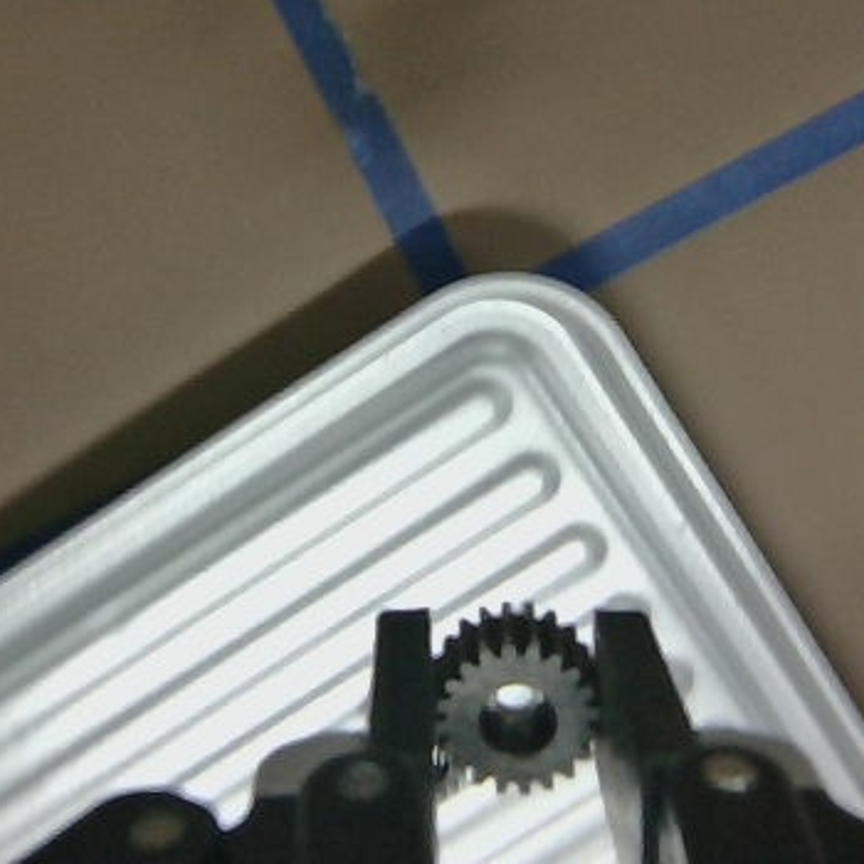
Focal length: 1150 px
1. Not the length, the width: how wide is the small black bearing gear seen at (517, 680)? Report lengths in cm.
1.8 centimeters
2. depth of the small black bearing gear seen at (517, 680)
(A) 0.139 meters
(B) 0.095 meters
A
